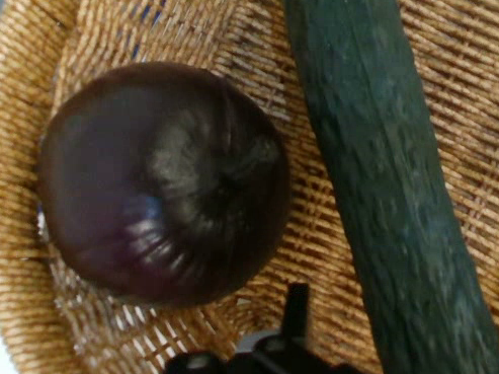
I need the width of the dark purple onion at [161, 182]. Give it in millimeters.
76
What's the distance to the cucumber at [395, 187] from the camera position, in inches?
7.2
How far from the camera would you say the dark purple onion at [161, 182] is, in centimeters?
17.7
